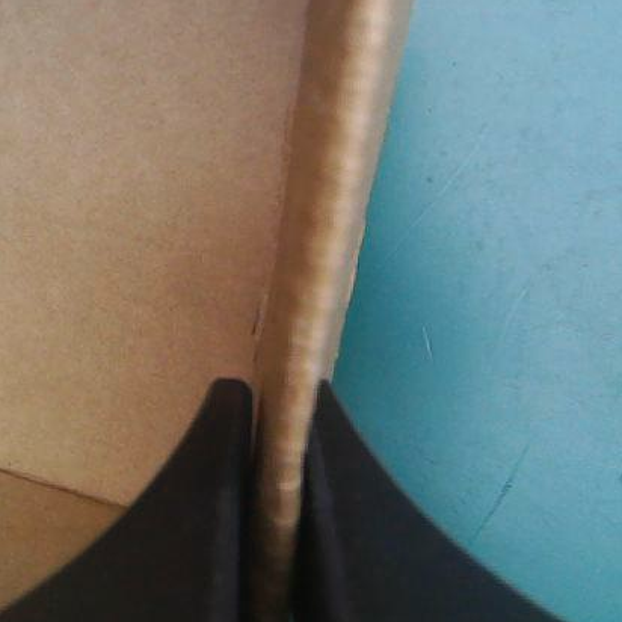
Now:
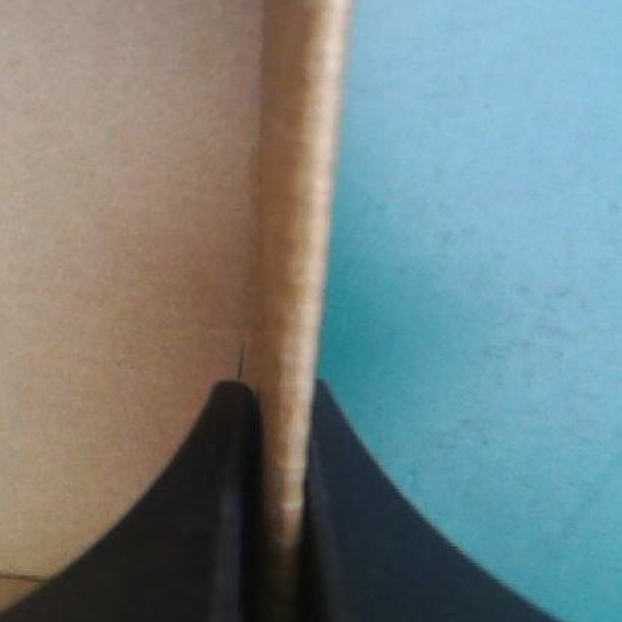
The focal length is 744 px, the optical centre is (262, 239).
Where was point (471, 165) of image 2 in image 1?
[613, 54]
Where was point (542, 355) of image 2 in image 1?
out of view
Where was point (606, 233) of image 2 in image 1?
out of view
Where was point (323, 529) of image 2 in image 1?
on the gripper
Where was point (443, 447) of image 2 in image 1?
[581, 270]
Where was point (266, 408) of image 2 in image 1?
on the gripper
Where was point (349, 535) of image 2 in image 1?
on the gripper
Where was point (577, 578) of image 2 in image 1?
out of view
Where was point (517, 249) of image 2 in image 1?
out of view
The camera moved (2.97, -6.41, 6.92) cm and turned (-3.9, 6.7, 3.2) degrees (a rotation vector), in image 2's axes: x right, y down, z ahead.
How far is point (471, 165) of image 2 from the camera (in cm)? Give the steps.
Match in image 1: (613, 54)
Lens distortion: small
With the camera's turn undone = (613, 54) rotated by (3.9, -6.7, -3.2) degrees = (506, -8)
Shift in y = -8 - 165 = -173 px
Pixels from centre = -8 - 239 = -247 px
Depth = (focal length × move down - pixels from centre × move ahead) / shift = (744 × (-6.41) - (-247) × 6.92) / (-173) = (-4769.04 - (-1709.24)) / (-173) = -3059.8 / (-173) = 17.7 cm
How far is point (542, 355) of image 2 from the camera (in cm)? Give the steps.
Match in image 1: out of view, so can't triangulate
Depth ≈ 18.4 cm
